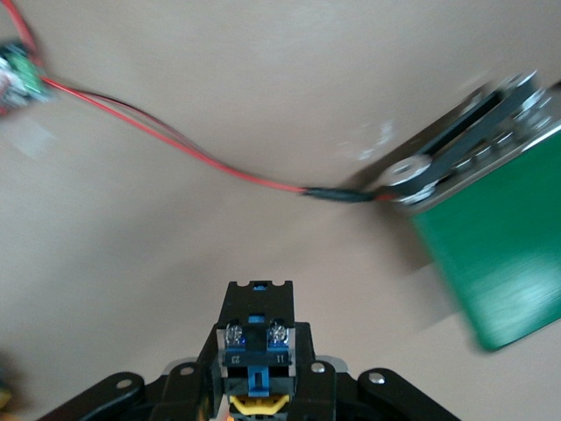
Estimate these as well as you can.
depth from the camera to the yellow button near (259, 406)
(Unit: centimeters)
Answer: 13.1 cm
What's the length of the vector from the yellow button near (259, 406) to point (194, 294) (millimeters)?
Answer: 181 mm
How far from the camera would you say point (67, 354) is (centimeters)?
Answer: 30.8 cm
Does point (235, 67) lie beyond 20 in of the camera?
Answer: no
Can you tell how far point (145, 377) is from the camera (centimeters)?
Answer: 32.9 cm
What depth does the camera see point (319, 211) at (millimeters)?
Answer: 282 mm
